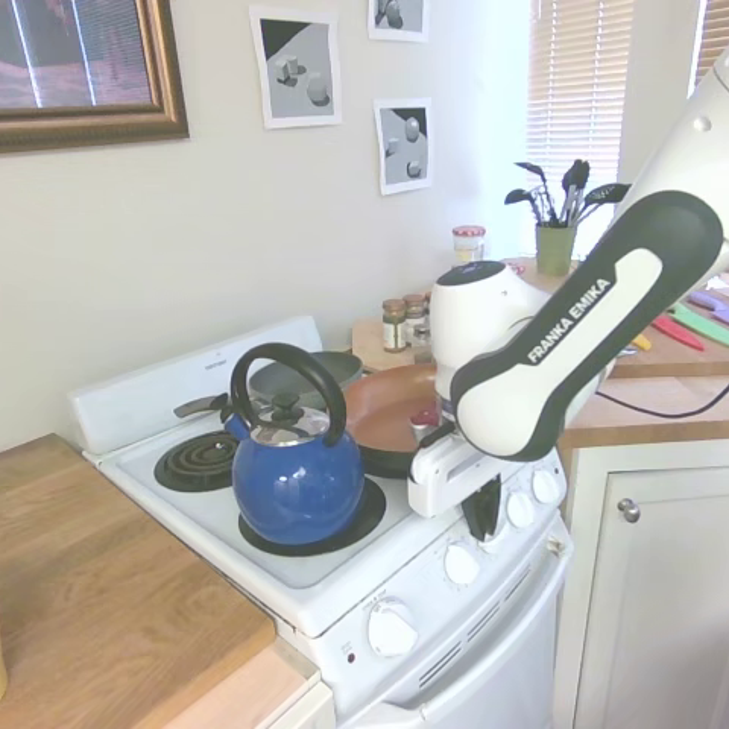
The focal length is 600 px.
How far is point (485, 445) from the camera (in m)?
0.50
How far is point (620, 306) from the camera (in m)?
0.40
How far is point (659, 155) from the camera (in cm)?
39.0
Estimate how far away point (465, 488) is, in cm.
65.9
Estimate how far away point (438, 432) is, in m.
0.62
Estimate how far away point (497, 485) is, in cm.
71.0
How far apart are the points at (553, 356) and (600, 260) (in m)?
0.08
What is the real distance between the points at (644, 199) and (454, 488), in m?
0.37
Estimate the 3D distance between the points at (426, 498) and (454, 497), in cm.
4.3
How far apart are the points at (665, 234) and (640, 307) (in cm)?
4.9
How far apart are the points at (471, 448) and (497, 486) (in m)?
0.10
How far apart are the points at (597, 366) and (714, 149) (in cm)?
15.2
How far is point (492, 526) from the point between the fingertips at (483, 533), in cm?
2.0
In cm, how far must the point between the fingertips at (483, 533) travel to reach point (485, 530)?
2.2
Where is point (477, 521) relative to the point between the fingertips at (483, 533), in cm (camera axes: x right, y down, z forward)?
-1.4, -2.2, -2.7
